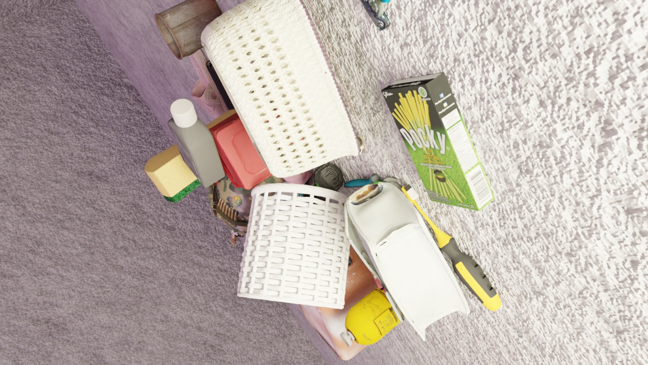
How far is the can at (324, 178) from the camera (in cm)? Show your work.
Opposite edges: (305, 183), (343, 182)
Physical size parallel to the image plane ≈ 7.1 cm
Size in pixels = √((343 − 305)² + (183 − 182)²) = 38 px
Focal length ≈ 460 px
Depth = focal length × physical size / size in pixels = 460 × 7.1 / 38 = 85.9 cm
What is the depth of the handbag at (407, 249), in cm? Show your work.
Opposite edges: (359, 188), (444, 316)
Physical size parallel to the image plane ≈ 21.6 cm
Size in pixels = √((444 − 359)² + (316 − 188)²) = 154 px
Depth = focal length × physical size / size in pixels = 460 × 21.6 / 154 = 64.5 cm
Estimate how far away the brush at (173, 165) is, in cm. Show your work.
Opposite edges: (144, 167), (234, 112)
Physical size parallel to the image plane ≈ 23.2 cm
Size in pixels = √((234 − 144)² + (167 − 112)²) = 105 px
Depth = focal length × physical size / size in pixels = 460 × 23.2 / 105 = 101.6 cm
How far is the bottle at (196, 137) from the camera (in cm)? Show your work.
Opposite edges: (174, 101), (215, 182)
Physical size parallel to the image plane ≈ 15.7 cm
Size in pixels = √((215 − 174)² + (182 − 101)²) = 91 px
Depth = focal length × physical size / size in pixels = 460 × 15.7 / 91 = 79.4 cm
